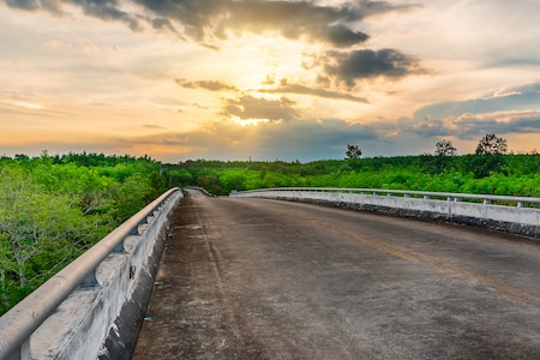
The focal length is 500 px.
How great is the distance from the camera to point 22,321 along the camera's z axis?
2.65m

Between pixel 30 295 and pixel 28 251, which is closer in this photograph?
pixel 30 295

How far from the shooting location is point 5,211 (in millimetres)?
35332

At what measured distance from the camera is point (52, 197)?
43136 millimetres

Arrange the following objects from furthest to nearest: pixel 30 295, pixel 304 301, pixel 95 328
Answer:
pixel 304 301, pixel 95 328, pixel 30 295

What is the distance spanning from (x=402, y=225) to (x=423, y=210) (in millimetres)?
3662

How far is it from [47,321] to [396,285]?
5240 mm

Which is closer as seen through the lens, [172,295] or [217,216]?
[172,295]

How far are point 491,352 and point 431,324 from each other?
929 mm

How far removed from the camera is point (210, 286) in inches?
309

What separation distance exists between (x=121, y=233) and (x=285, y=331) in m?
2.50

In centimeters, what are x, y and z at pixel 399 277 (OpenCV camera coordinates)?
(211, 160, 802)

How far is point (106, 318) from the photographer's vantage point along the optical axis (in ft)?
15.3

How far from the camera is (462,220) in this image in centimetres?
1743

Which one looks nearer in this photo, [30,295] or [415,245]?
[30,295]

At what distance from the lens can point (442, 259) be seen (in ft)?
31.8

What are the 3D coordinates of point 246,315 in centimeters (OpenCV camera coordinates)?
(-29, 168, 613)

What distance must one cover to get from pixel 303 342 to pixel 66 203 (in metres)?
44.2

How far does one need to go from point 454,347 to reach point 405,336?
1.74 ft

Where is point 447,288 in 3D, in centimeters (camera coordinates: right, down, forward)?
(262, 161, 720)

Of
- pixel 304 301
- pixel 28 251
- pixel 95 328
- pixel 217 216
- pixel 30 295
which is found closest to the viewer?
pixel 30 295

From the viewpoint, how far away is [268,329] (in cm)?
552

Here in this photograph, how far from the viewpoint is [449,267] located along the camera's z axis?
889 centimetres
